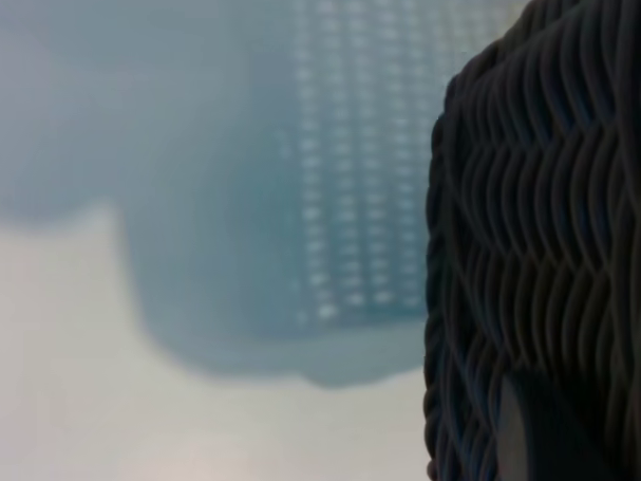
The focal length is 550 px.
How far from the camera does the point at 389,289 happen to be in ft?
0.554

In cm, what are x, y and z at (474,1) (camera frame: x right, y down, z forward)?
(4.9, -7.6, 17.2)

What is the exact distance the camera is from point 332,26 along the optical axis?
15.3cm

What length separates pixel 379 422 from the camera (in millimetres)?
170

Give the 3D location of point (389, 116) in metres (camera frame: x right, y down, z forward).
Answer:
(0.021, -0.037, 0.164)

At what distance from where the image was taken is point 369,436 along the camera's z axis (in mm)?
169

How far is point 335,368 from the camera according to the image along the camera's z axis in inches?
6.39

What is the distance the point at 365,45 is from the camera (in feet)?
0.518

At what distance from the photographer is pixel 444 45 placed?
16.9cm

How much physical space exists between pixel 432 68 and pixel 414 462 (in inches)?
4.93

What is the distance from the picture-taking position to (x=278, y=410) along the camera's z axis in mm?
158

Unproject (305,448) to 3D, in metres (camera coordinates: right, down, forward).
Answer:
(-0.004, 0.060, 0.162)

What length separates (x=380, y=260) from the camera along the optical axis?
6.57 inches

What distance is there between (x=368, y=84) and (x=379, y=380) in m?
0.089
